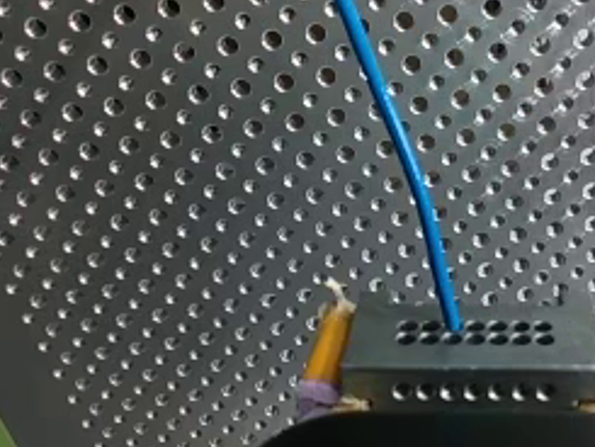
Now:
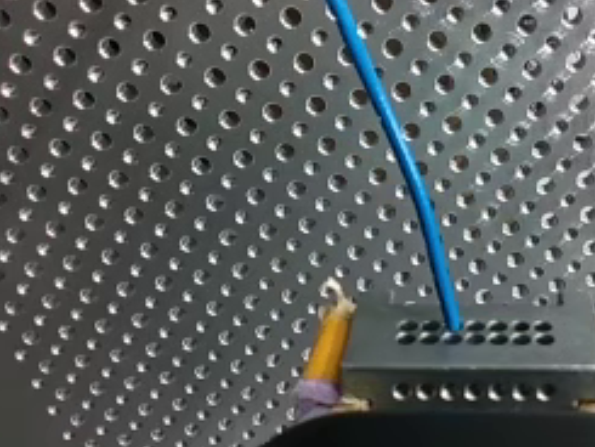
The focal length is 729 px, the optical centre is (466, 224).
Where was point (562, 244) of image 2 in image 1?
[564, 219]
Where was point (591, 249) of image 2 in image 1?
[592, 225]
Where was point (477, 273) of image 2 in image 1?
[480, 246]
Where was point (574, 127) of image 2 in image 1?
[579, 104]
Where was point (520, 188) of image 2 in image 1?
[525, 163]
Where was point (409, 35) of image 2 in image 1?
[420, 8]
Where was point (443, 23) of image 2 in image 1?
out of view
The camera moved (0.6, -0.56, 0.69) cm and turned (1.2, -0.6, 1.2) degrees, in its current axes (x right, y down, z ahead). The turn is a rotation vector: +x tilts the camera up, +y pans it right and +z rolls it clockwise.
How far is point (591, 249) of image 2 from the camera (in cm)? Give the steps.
Same point in image 1: (592, 225)
Lens distortion: small
With the camera's turn undone = (592, 225) rotated by (-1.2, 0.6, -1.2) degrees = (600, 238)
Shift in y = 238 - 249 = -11 px
Pixels from centre = 238 - 224 = 14 px
Depth = (focal length · move down - pixels from centre · move ahead) / shift = (729 · (-0.56) - 14 · 0.69) / (-11) = (-408.24 - 9.66) / (-11) = -417.9 / (-11) = 38.0 cm
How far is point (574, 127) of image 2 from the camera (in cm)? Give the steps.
Same point in image 1: (579, 104)
Lens distortion: small
With the camera's turn undone = (579, 104) rotated by (-1.2, 0.6, -1.2) degrees = (584, 117)
Shift in x = 584 - 574 = 10 px
Pixels from centre = 584 - 466 = 118 px
Depth = (focal length · move right - pixels from centre · move ahead) / shift = (729 · 0.6 - 118 · 0.69) / 10 = (437.4 - 81.42) / 10 = 355.98 / 10 = 35.6 cm
